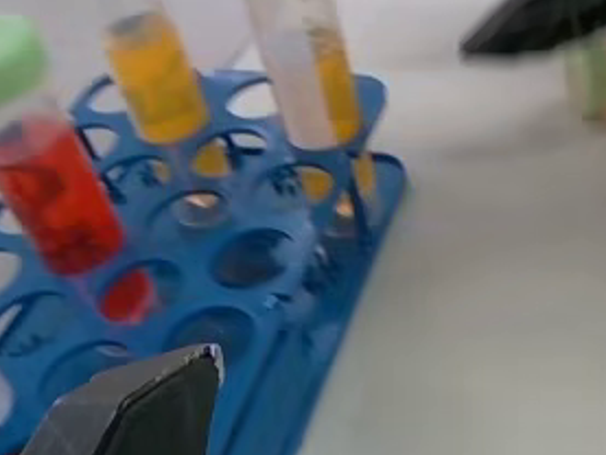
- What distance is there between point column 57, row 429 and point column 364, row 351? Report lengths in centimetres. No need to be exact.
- 24 cm
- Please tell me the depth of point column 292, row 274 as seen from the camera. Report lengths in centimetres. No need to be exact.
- 27 cm
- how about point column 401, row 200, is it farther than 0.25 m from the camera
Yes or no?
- yes
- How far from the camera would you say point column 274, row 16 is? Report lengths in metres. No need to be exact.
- 0.28 m
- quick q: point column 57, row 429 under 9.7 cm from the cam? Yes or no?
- yes
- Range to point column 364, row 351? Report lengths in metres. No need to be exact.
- 0.31 m
